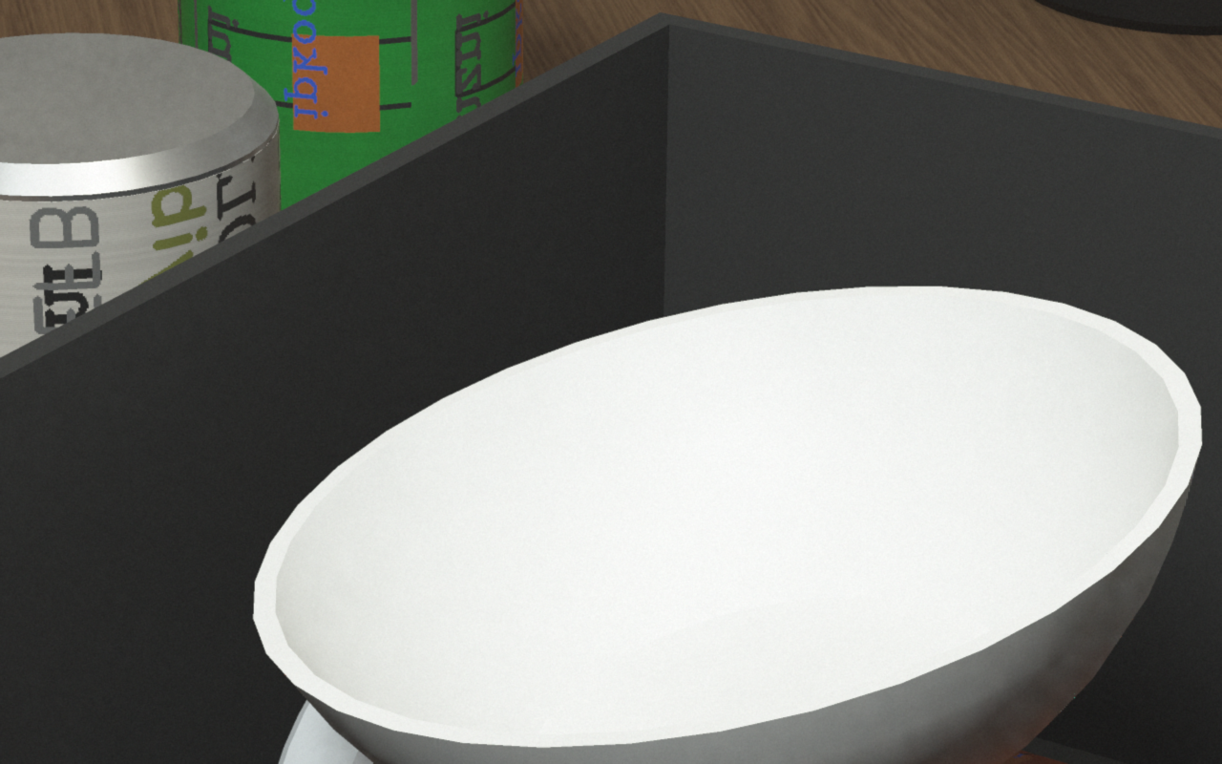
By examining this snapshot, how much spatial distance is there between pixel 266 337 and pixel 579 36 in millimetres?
457

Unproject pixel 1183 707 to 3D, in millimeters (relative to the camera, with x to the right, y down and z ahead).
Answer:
(98, 56, 714)

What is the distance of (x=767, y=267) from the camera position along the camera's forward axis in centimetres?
72.8

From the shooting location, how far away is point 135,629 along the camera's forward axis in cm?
62.2

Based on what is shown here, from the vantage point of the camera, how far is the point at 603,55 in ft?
2.32

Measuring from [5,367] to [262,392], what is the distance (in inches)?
2.46

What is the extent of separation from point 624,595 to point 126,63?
0.570 feet

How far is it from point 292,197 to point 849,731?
412 mm

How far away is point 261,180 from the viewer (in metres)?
0.71

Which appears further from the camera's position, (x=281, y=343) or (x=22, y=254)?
(x=22, y=254)

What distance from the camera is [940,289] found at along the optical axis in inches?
23.85

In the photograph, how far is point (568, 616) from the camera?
60.2 cm

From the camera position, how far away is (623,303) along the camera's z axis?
0.73 meters

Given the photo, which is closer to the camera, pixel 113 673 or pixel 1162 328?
pixel 113 673

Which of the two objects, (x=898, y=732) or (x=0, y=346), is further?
(x=0, y=346)

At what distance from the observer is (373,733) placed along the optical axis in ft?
1.72

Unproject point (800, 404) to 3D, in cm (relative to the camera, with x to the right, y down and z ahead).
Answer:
(2.8, 0.3, 61.4)

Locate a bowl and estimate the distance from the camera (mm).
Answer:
(746,540), 610 mm
